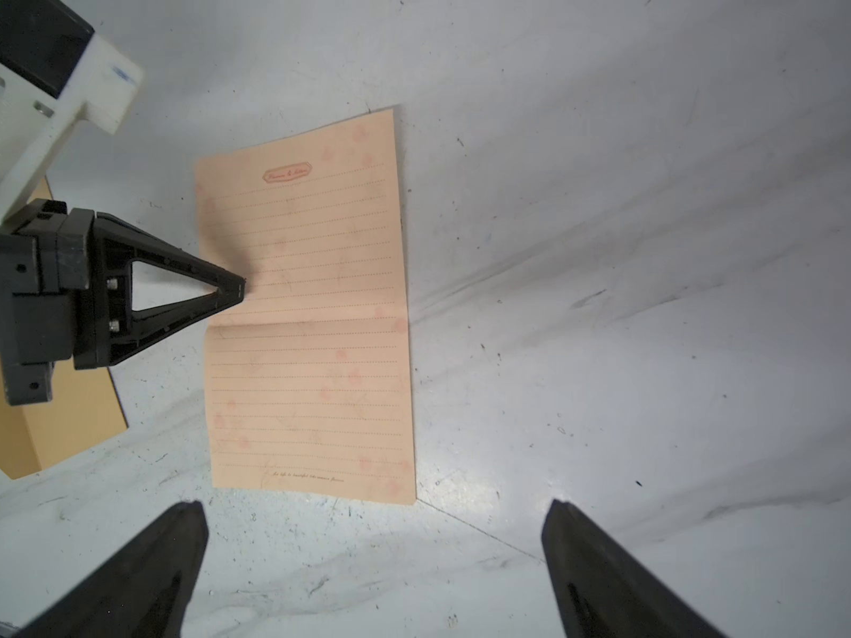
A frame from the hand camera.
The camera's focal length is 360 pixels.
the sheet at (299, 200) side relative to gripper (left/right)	left
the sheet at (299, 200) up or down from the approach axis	up
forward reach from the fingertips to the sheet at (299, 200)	0.17 metres
